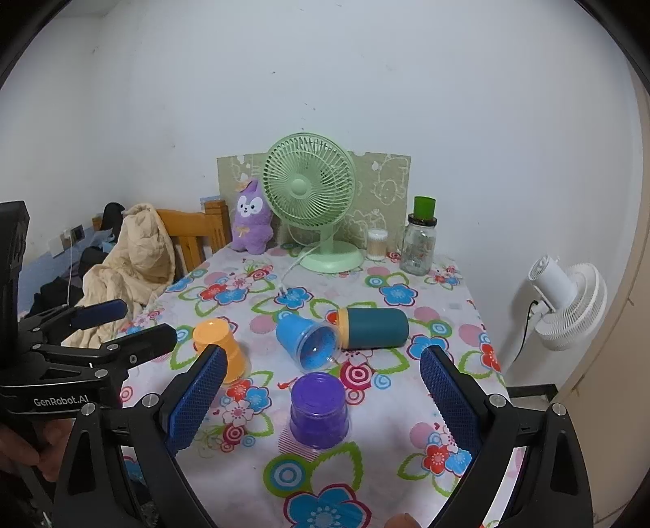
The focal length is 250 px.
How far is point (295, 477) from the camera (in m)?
0.203
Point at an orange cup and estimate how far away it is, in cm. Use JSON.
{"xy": [215, 330], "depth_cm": 29.9}
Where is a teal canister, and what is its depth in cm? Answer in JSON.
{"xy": [362, 327], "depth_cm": 35.7}
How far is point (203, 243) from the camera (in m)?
0.860
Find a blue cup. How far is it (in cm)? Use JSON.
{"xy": [312, 347], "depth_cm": 36.2}
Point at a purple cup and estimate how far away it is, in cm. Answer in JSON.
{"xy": [319, 424], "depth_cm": 20.9}
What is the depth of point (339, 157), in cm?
44.5
